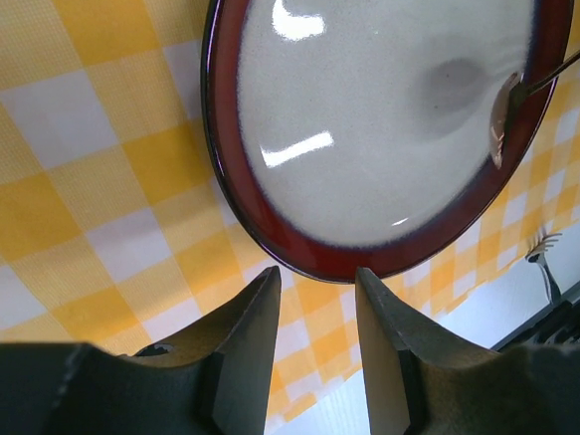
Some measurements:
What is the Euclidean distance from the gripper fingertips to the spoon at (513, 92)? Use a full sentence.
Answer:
Right now, the spoon at (513, 92) is 166 mm from the gripper tips.
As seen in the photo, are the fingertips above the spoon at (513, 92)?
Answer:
No.
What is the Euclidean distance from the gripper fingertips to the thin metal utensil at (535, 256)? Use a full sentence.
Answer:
Right now, the thin metal utensil at (535, 256) is 292 mm from the gripper tips.
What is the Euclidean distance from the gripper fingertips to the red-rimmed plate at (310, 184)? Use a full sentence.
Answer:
Right now, the red-rimmed plate at (310, 184) is 51 mm from the gripper tips.
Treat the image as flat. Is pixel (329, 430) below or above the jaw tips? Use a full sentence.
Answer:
In the image, pixel (329, 430) is below the jaw tips.
